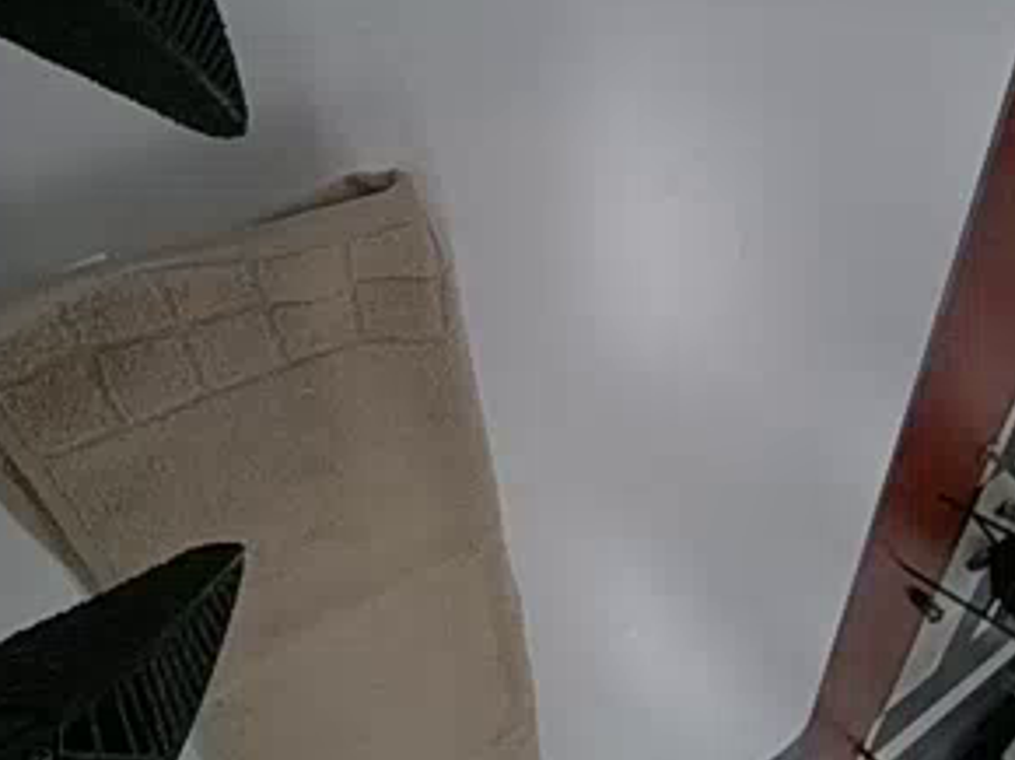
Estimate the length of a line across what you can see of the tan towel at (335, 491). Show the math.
Actual span ~ 17.6 cm
Edges: (57, 552), (488, 459)
Span in pixels = sqrt((488 - 57)**2 + (552 - 459)**2) = 441 px
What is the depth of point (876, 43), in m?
0.375
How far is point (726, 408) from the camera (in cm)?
46.7
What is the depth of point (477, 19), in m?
0.259
